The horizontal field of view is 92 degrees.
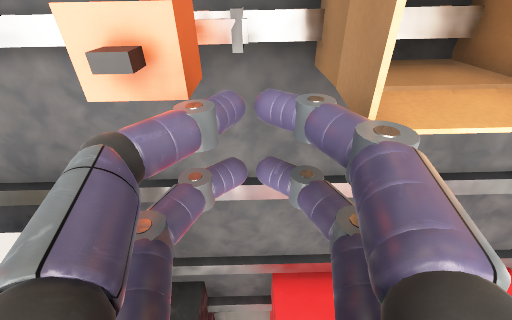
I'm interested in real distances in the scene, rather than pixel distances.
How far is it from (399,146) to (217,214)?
39.5cm

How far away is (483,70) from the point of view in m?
0.256

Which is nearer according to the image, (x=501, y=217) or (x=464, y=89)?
(x=464, y=89)

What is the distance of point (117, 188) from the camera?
0.220 ft

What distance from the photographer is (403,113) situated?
18.5cm

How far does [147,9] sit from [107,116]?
26.2 cm

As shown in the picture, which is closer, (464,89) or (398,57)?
(464,89)

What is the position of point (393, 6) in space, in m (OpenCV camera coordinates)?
(0.063, -0.070, 0.114)

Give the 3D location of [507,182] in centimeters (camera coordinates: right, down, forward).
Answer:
(39.2, 3.5, 38.7)

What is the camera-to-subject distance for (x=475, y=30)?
269 mm

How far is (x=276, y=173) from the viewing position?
149 millimetres

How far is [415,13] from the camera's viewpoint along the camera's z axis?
26.1cm

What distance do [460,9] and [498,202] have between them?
0.362 meters

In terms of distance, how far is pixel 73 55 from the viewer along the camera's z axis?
134mm

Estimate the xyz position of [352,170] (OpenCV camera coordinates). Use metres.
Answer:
(0.032, 0.004, 0.083)

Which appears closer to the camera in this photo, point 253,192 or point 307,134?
point 307,134

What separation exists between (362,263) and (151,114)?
1.055 feet

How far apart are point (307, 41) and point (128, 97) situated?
0.732 feet

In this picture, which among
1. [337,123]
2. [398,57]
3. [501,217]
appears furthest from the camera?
[501,217]

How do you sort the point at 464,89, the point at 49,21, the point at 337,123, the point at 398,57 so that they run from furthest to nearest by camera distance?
1. the point at 398,57
2. the point at 49,21
3. the point at 464,89
4. the point at 337,123

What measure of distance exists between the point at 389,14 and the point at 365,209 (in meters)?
0.103

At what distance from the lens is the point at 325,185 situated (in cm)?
13.3

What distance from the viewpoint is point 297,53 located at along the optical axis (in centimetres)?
29.9
